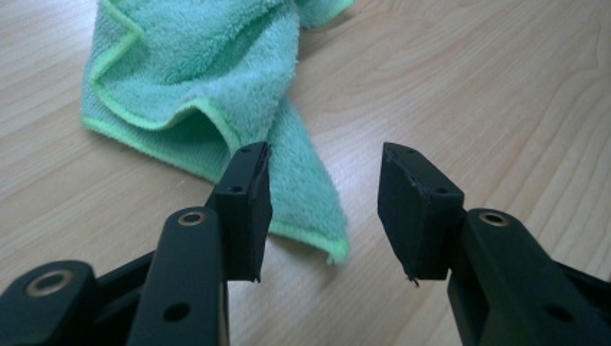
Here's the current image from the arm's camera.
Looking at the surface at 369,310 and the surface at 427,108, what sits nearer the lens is the surface at 369,310.
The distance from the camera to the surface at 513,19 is 0.258 m.
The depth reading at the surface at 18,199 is 0.147 m.
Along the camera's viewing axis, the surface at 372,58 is 0.218 m out.
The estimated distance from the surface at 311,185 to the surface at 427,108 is 0.107 m.
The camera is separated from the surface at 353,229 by 0.156 m.
